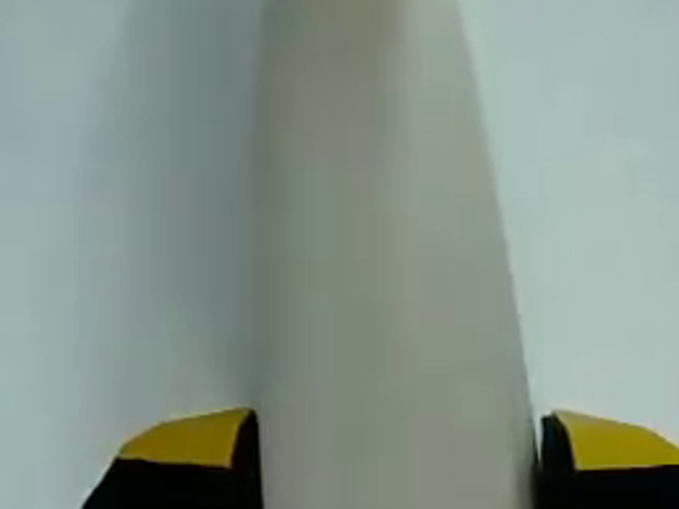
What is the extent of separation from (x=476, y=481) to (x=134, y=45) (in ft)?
0.554

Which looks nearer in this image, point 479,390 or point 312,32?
point 479,390

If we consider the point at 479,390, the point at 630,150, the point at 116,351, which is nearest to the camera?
the point at 479,390

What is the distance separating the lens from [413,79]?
0.441 feet

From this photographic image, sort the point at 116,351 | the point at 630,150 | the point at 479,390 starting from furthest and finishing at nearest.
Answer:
1. the point at 630,150
2. the point at 116,351
3. the point at 479,390

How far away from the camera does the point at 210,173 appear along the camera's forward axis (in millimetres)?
155

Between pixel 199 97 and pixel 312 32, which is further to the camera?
pixel 199 97

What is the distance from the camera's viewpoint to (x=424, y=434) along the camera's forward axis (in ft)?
0.354

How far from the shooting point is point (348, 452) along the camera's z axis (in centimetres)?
10.7

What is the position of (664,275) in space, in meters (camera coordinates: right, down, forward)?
(0.096, 0.009, 0.144)

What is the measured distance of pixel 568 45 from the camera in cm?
17.8

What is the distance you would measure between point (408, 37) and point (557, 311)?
8.5 cm

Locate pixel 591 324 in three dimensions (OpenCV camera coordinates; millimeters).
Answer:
(68, 21, 139)

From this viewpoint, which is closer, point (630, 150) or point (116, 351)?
point (116, 351)

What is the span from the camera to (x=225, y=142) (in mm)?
159

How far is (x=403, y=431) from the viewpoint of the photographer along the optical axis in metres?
0.108

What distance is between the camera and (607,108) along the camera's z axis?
0.167 metres

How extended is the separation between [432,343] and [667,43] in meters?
0.165

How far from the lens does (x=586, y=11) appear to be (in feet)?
0.607

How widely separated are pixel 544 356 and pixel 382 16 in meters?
0.101

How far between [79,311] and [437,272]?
95 mm

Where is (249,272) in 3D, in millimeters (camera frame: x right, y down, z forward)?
(-24, 5, 144)

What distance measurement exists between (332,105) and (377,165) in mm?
20
